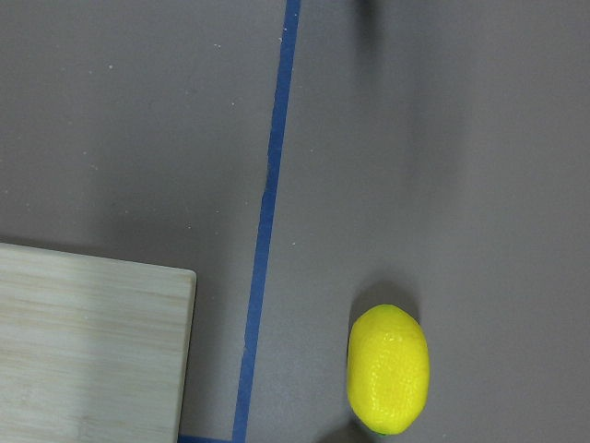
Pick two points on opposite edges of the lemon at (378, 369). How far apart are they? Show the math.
Physical span ≈ 5.4 cm
Edge pixels: (347, 369), (430, 369)
Span in pixels = 430 - 347 = 83 px
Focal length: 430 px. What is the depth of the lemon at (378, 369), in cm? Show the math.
Distance = focal length · physical span / span in pixels = 430 · 5.4 / 83 = 28.0 cm
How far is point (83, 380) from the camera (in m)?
0.31
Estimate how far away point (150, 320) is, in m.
0.30
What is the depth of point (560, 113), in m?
0.31
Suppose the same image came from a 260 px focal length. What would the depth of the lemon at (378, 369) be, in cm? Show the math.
Distance = focal length · physical span / span in pixels = 260 · 5.4 / 83 = 16.9 cm
